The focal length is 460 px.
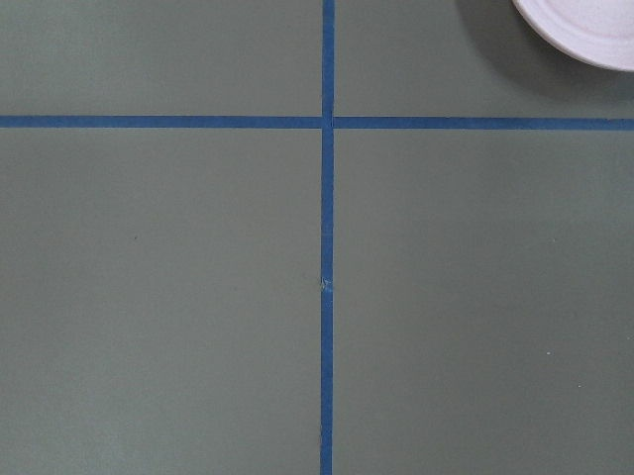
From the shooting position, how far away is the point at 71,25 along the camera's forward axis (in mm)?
379

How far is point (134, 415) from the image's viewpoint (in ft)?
1.265

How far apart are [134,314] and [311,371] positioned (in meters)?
0.155

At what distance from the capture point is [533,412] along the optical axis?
0.386 meters

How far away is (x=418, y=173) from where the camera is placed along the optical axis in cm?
38.2

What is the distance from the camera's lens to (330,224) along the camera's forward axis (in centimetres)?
38.3

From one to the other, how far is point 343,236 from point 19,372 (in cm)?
29.5

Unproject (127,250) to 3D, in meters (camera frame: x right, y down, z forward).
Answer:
(-0.158, 0.009, 0.383)

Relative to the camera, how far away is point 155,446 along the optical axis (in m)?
0.386

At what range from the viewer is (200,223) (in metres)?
0.383

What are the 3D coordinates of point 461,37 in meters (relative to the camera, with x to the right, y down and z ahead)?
(0.118, -0.168, 0.380)

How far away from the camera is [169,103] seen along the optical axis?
381 mm

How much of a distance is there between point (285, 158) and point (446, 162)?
133mm

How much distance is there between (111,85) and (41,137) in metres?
0.073

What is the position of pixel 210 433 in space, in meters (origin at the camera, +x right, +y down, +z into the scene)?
(-0.090, 0.162, 0.386)

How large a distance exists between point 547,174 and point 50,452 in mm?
477

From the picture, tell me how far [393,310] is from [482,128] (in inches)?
6.62

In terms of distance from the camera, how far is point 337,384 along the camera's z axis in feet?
1.264
